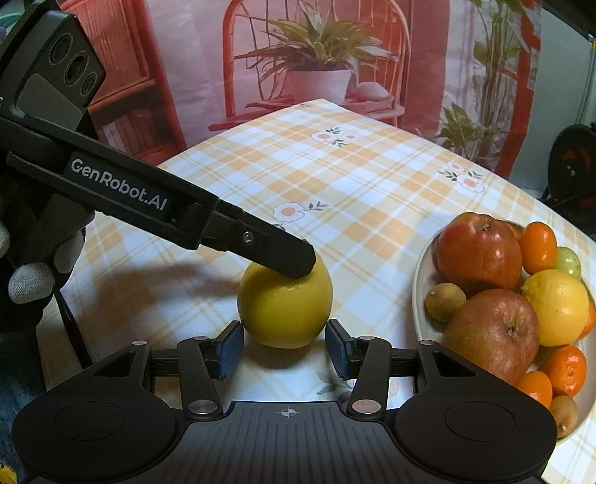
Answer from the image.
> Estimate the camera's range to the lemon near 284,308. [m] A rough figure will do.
0.12 meters or so.
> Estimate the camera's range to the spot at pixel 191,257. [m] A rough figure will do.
0.24 meters or so.
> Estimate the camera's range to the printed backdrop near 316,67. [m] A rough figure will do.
0.48 meters or so.
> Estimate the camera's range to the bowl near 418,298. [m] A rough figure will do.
0.17 meters or so.
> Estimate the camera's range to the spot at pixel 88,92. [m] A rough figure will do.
0.12 meters or so.
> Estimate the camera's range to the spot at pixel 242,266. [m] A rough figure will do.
0.22 meters or so.
